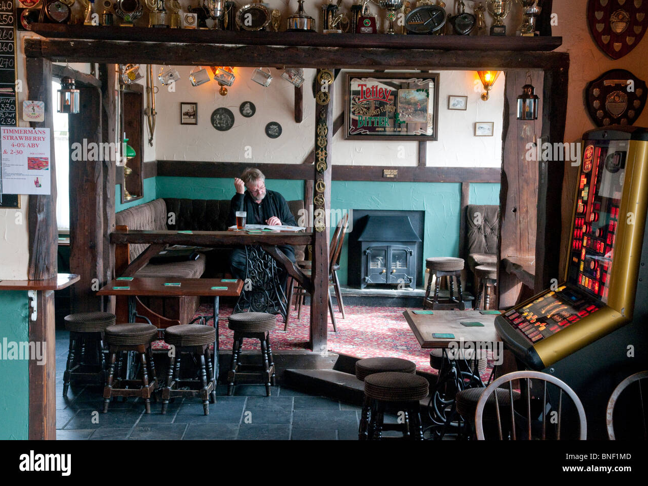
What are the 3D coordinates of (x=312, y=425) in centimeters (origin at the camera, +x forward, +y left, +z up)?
(480, 8, -132)

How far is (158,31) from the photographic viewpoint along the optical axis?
154 inches

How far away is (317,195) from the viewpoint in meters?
5.96

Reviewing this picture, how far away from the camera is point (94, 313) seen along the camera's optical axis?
5269 mm

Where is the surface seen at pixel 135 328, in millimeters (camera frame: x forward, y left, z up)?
(4964, 1411, -637)

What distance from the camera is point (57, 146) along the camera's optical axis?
7263 millimetres

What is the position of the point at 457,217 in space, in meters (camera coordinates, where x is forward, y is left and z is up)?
(8.66, -1.74, 0.33)

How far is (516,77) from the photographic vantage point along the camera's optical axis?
17.4ft

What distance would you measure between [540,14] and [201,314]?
4.95 meters

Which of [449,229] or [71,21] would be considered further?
[449,229]

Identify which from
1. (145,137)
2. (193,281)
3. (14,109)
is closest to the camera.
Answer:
(14,109)

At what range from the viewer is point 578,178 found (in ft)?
12.3

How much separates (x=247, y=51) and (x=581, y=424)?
9.08ft

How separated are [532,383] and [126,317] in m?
3.45

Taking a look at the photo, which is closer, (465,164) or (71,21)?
(71,21)

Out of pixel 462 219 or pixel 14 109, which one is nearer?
pixel 14 109

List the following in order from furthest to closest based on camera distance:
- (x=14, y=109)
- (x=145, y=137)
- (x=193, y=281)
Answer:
1. (x=145, y=137)
2. (x=193, y=281)
3. (x=14, y=109)

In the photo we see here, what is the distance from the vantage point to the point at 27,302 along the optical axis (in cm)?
397

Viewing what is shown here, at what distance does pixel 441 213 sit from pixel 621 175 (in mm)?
5379

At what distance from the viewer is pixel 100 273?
5672 millimetres

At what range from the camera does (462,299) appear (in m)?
7.74

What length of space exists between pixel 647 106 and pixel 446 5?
1350 mm

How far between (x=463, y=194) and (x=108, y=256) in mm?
4698
